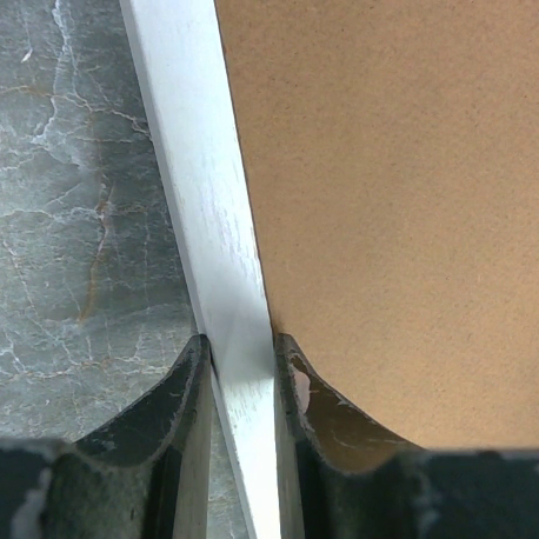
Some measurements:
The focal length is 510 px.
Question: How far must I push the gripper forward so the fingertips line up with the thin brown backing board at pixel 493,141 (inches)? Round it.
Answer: 2 inches

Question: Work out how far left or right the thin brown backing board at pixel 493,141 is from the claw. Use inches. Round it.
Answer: right by 3 inches

